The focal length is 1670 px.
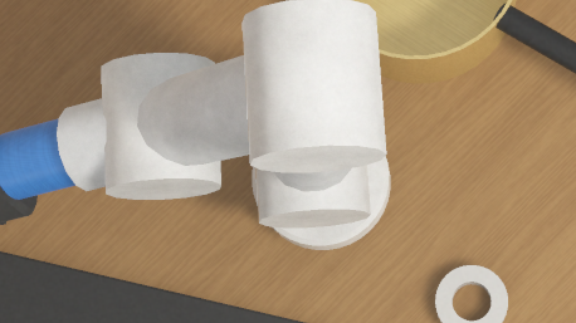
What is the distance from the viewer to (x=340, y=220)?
1309 millimetres

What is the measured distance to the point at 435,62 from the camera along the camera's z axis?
1340mm

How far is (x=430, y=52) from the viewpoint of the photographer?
4.648 feet

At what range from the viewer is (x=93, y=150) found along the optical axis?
48.88 inches

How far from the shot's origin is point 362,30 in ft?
3.437

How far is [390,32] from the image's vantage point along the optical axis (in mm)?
1424

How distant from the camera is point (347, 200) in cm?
126.0
